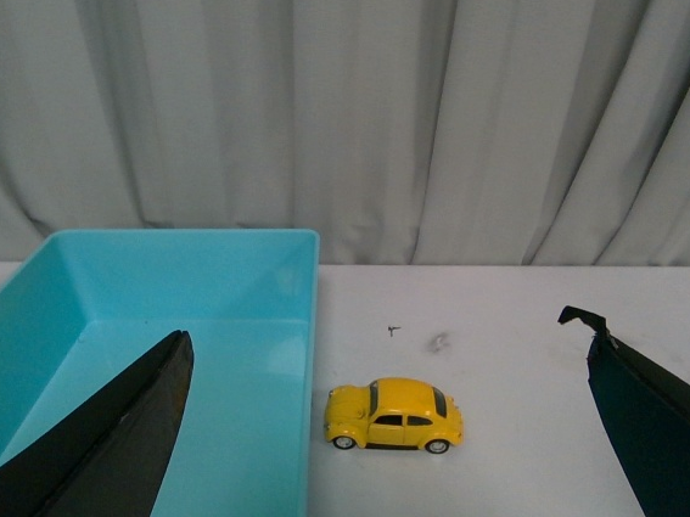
Q1. As seen in the frame, on which horizontal side of the turquoise bin located at column 95, row 297 are the fingertips?
A1. right

Q2. With respect to the turquoise bin located at column 95, row 297, is the toy on the right or the left as seen in the photo?
A2. right

Q3. Regarding the picture, is the toy down or up from the turquoise bin located at column 95, row 297?
A3. down

